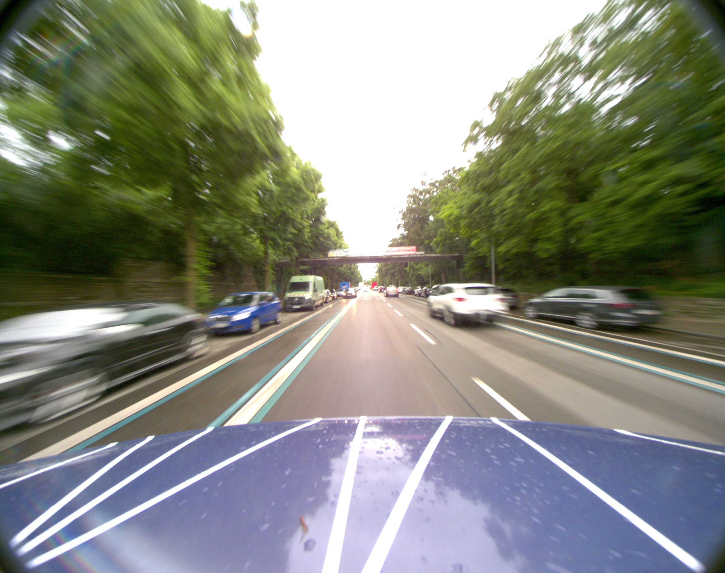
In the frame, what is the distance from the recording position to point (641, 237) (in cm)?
1038

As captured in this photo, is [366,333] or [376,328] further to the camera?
[376,328]

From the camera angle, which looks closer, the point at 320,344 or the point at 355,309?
the point at 320,344

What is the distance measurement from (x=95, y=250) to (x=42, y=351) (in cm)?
1232

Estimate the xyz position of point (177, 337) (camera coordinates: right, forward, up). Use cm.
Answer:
(-382, 520, -98)

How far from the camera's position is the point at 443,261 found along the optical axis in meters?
33.8

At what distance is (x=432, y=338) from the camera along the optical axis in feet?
27.2

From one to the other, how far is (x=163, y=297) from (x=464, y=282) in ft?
114

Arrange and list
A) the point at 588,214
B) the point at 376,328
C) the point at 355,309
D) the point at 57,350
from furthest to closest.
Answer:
the point at 355,309
the point at 588,214
the point at 376,328
the point at 57,350

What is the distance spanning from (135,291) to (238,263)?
28.6ft

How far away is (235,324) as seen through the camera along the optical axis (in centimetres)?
838

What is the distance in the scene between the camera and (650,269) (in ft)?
46.9

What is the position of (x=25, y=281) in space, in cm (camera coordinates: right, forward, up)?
(-1256, 944, 27)

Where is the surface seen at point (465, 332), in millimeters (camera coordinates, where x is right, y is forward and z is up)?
(3232, 8133, -1376)

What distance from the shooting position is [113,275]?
1285cm

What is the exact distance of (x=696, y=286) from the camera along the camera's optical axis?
35.6ft

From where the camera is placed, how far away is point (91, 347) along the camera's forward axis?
3691 millimetres

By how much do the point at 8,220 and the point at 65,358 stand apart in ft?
41.5

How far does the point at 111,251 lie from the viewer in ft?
40.6

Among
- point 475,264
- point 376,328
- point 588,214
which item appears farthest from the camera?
point 475,264

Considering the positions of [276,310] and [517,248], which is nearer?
[276,310]

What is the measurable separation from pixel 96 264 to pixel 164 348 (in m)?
11.9

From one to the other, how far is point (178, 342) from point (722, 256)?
22.6m
